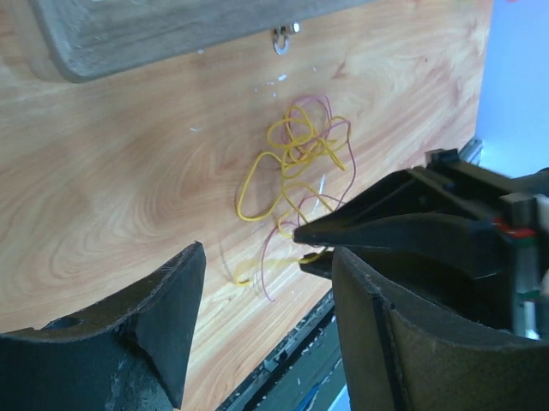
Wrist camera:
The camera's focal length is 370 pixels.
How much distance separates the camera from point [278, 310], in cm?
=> around 30.4 cm
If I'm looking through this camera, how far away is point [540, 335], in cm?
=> around 15.1 cm
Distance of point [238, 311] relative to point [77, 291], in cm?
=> around 12.1 cm
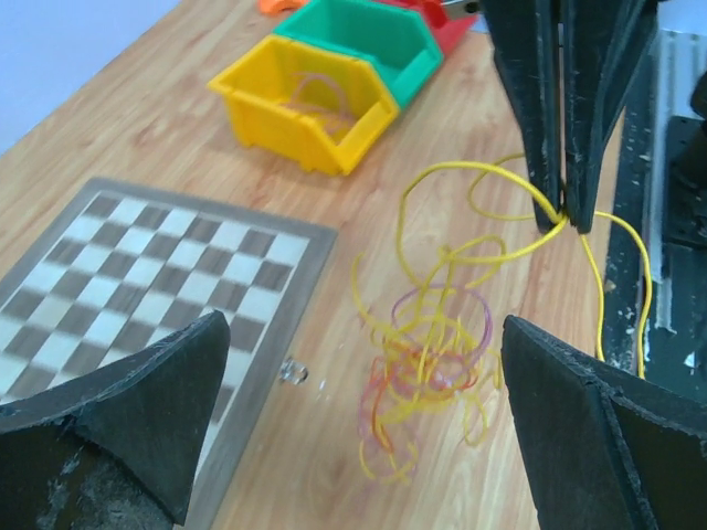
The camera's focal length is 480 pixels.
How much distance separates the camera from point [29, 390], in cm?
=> around 38.7 cm
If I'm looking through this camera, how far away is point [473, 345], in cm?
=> around 41.7 cm
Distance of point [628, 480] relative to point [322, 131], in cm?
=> around 45.2 cm
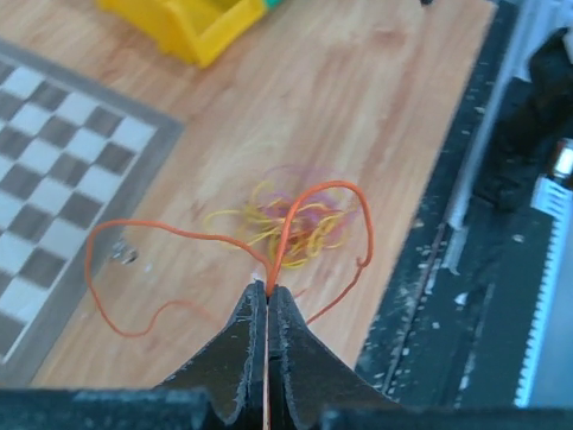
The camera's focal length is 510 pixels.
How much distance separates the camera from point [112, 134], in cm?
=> around 49.4 cm
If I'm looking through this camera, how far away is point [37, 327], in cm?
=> around 40.3 cm
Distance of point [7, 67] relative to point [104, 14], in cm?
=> around 13.7 cm
